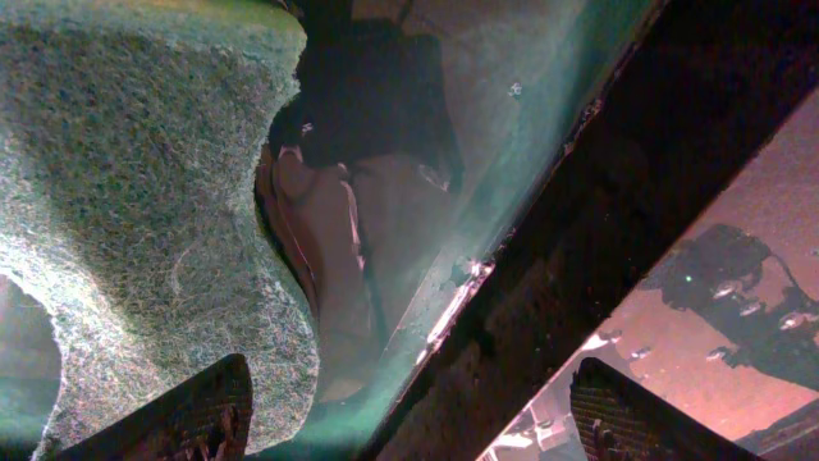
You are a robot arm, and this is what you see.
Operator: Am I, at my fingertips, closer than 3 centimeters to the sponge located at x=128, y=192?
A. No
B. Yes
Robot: A
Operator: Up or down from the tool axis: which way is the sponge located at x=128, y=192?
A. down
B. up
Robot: B
